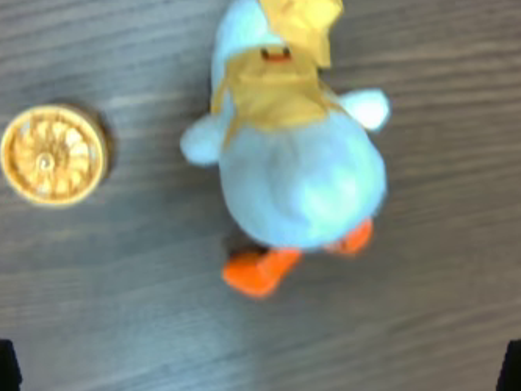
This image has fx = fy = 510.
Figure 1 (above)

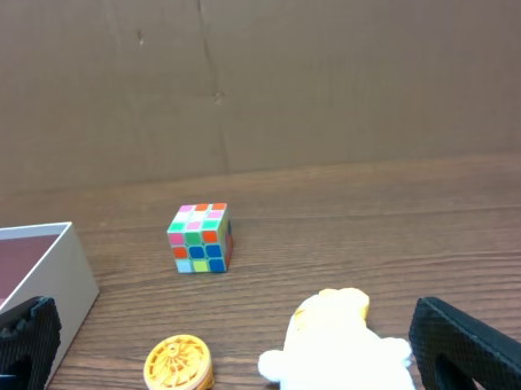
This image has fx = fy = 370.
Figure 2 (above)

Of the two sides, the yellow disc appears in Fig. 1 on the left.
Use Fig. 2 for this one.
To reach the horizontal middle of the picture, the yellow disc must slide right.
